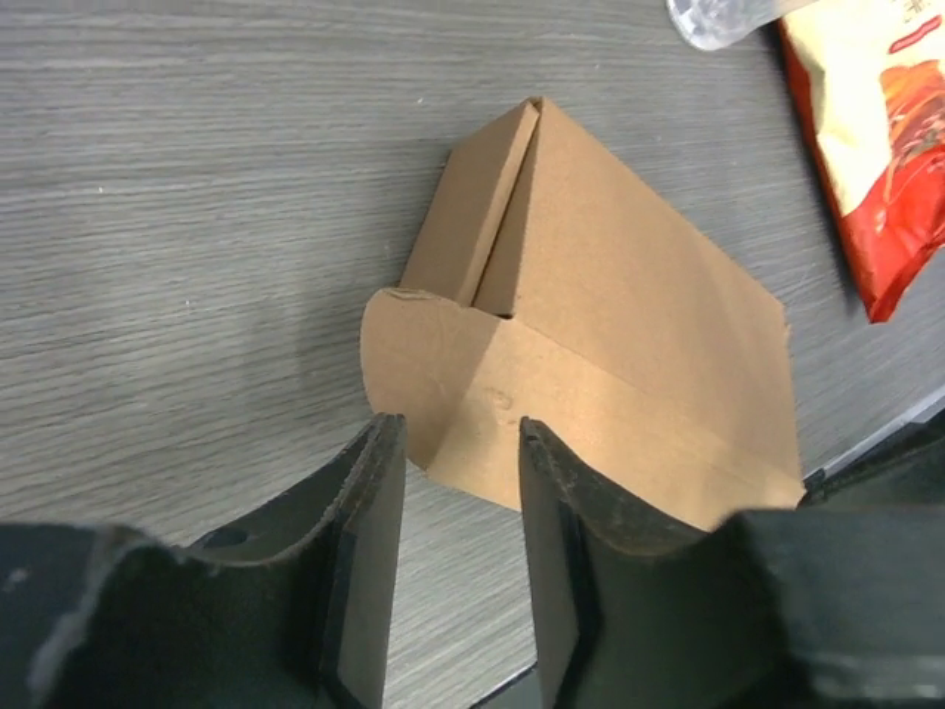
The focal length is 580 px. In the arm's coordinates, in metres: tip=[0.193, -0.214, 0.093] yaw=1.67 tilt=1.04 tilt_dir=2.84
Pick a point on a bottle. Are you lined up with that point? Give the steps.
Bottle: at (710, 25)
Going straight down, the gripper lands at: (440, 426)
Offset right in the picture ≈ 0.194 m
Offset up in the picture ≈ 0.204 m
Picture right, in the arm's axes = (cos(yaw), sin(yaw)) = (cos(1.67), sin(1.67)) = (-0.099, 0.995)
Picture up, in the arm's axes = (-sin(yaw), cos(yaw)) = (-0.995, -0.099)
Move = offset right · picture right + offset up · picture up = 0.194 · (-0.099, 0.995) + 0.204 · (-0.995, -0.099) = (-0.222, 0.173) m
New position = tip + move = (0.193, -0.214) + (-0.222, 0.173) = (-0.029, -0.041) m
Distance to move = √((-0.222)² + 0.173²) = 0.281 m
Lined up (within 0.02 m)? 0.281 ≥ 0.02, so no
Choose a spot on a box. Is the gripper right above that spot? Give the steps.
Box: at (558, 299)
Going straight down, the gripper lands at: (440, 426)
Offset right in the picture ≈ 0.037 m
Offset up in the picture ≈ 0.037 m
Picture right, in the arm's axes = (cos(yaw), sin(yaw)) = (cos(1.67), sin(1.67)) = (-0.099, 0.995)
Picture up, in the arm's axes = (-sin(yaw), cos(yaw)) = (-0.995, -0.099)
Move = offset right · picture right + offset up · picture up = 0.037 · (-0.099, 0.995) + 0.037 · (-0.995, -0.099) = (-0.040, 0.033) m
New position = tip + move = (0.193, -0.214) + (-0.040, 0.033) = (0.153, -0.181) m
Distance to move = √((-0.040)² + 0.033²) = 0.052 m
Lined up (within 0.02 m)? 0.052 ≥ 0.02, so no
